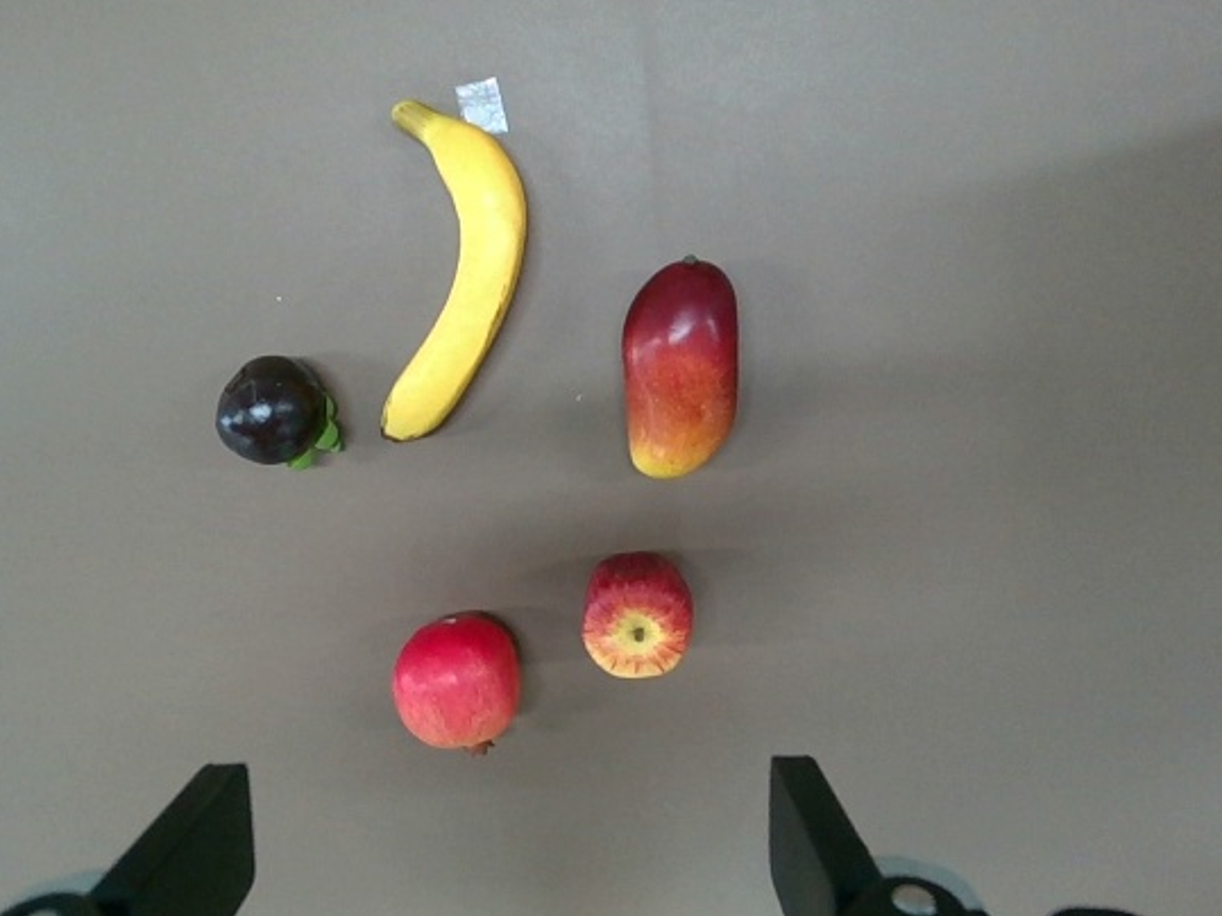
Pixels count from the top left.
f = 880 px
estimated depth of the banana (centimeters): 47.7
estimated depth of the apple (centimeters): 49.2
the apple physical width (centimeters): 6.1
